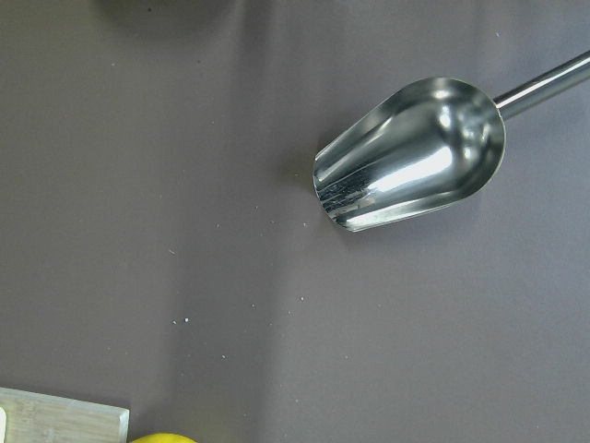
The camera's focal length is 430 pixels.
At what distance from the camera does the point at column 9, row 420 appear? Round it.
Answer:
Approximately 37 cm.
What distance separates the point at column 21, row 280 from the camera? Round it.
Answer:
I'd estimate 38 cm.
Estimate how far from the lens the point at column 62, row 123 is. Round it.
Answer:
The point at column 62, row 123 sits about 38 cm away.
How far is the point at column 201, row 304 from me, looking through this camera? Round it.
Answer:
Close to 37 cm.
